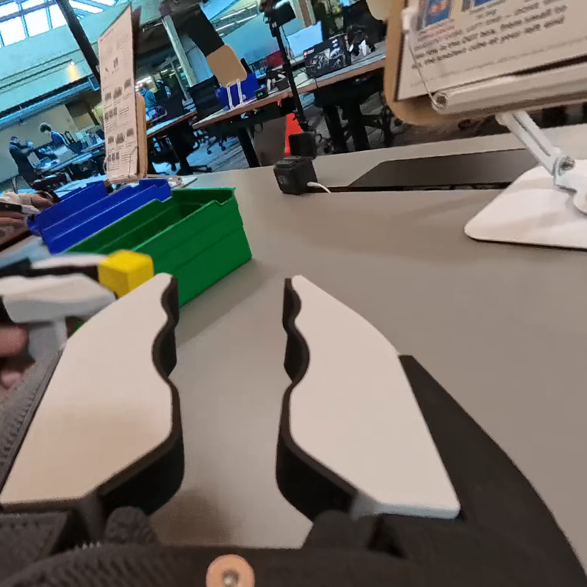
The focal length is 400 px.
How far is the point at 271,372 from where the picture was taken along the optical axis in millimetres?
355

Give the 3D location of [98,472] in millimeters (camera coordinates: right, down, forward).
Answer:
(-33, 30, 62)

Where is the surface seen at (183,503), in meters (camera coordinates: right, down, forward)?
(-0.078, 0.143, 0.264)

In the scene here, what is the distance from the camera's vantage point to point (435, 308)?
1.189ft

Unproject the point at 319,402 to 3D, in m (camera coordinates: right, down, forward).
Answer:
(0.004, 0.022, 0.083)

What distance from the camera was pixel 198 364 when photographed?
1.304 ft

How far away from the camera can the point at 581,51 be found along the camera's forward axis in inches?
11.48

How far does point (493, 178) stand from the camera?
53.4 cm

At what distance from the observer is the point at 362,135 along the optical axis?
264.8 centimetres

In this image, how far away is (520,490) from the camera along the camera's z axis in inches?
2.84

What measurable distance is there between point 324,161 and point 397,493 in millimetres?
871

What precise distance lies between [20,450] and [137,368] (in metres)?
0.027

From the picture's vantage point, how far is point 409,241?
18.64 inches

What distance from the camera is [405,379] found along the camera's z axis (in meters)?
0.092
